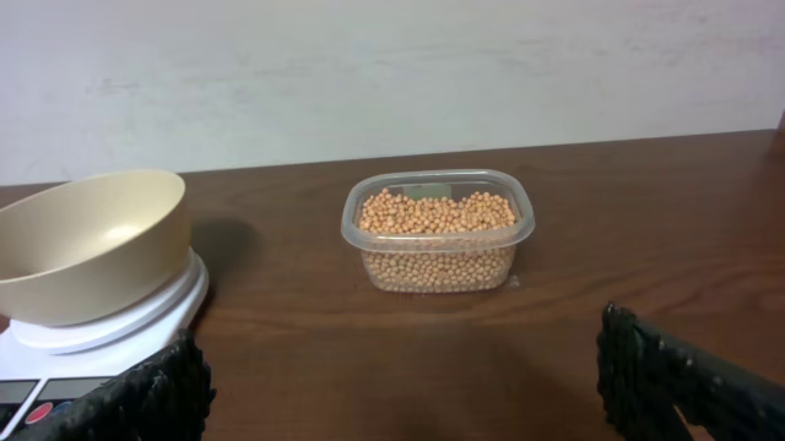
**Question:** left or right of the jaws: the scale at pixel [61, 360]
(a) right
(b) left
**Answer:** (b)

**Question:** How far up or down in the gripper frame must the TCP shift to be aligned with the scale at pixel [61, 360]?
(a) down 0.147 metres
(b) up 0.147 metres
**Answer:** (a)

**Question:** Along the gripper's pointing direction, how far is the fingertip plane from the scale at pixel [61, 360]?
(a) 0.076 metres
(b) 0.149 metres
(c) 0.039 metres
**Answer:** (b)

